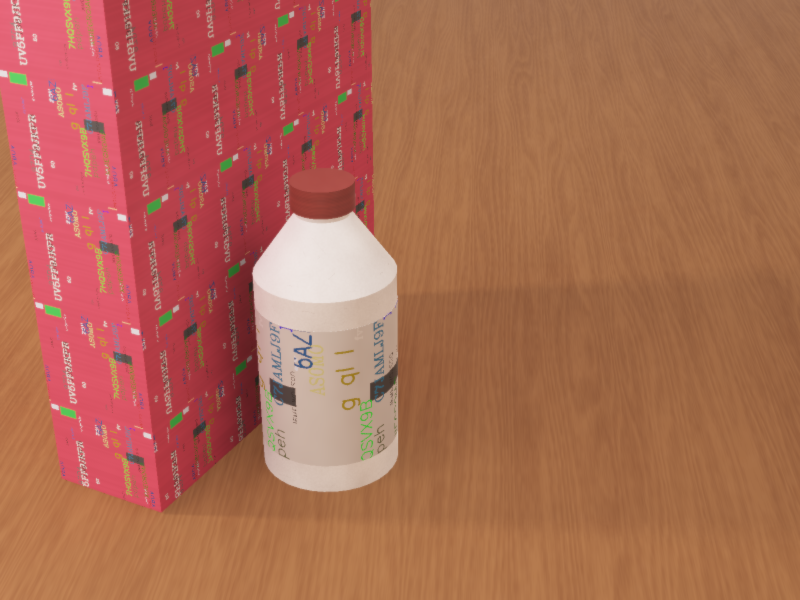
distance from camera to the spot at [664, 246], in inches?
~33.5 in.
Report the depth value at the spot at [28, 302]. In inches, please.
~30.8 in.
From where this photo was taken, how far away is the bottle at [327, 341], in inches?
~22.3 in.
